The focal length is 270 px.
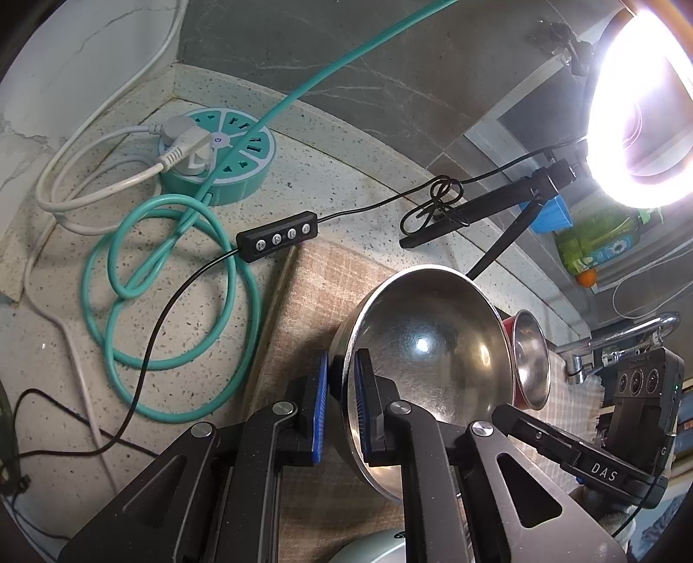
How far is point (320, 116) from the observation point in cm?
25.6

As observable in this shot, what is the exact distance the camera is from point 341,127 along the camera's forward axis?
0.872 ft

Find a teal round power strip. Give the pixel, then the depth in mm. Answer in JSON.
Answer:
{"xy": [217, 156], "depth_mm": 194}

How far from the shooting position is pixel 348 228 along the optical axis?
0.897 feet

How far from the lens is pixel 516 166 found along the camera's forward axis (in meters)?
0.364

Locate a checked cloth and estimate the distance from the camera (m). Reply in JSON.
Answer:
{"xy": [312, 295], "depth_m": 0.188}

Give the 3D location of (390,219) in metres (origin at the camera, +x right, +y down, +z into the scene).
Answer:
(0.059, -0.081, 0.310)

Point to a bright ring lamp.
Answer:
(641,108)

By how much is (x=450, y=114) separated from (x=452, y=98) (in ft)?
0.065

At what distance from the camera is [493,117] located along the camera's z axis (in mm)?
306

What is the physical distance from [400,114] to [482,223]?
0.200 metres

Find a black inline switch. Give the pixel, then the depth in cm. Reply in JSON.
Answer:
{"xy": [275, 236], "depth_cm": 19.1}

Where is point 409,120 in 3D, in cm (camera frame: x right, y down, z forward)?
(7.7, -18.9, 25.2)

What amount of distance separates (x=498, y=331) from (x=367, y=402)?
14.1 centimetres

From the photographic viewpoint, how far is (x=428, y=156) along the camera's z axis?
0.289 metres

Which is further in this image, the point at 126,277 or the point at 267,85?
the point at 267,85

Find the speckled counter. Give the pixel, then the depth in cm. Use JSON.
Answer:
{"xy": [303, 182], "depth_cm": 26.8}

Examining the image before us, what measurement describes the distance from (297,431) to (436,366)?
13.5cm

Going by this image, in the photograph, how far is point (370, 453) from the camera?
0.065 meters

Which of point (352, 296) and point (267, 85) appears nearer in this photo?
point (352, 296)

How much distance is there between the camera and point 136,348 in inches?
5.69

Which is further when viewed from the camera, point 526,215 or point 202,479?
point 526,215

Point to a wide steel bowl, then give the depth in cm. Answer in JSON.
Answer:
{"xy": [425, 355], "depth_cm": 17.7}
